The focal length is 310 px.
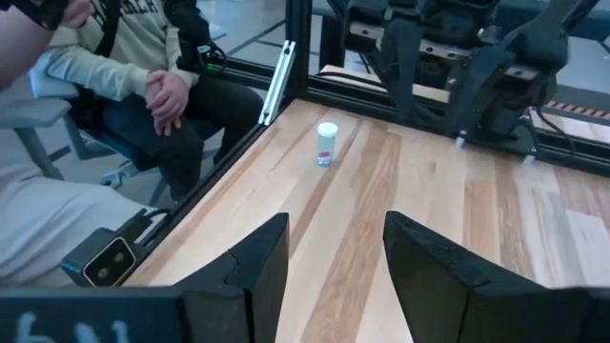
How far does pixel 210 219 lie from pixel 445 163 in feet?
1.169

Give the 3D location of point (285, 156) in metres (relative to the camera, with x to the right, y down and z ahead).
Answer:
(-0.037, -0.025, 0.474)

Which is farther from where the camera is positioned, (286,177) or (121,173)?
(121,173)

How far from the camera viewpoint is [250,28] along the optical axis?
9.127ft

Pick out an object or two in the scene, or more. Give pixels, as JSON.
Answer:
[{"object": "person", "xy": [144, 87]}]

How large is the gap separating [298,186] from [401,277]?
34.2cm

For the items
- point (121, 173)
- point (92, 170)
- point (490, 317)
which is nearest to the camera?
point (490, 317)

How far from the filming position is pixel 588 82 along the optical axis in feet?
8.720

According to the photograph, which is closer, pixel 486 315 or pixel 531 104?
pixel 486 315

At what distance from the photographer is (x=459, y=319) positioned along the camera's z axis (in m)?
0.062

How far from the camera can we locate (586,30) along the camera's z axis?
2.370 feet

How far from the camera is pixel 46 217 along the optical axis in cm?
50.9

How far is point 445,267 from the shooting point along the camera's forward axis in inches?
2.63

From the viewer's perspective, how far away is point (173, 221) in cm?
37.1

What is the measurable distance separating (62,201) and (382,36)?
581mm

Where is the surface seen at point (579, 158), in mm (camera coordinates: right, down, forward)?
(425, -23, 482)

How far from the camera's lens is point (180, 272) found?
0.323 meters

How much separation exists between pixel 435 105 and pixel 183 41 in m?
0.521
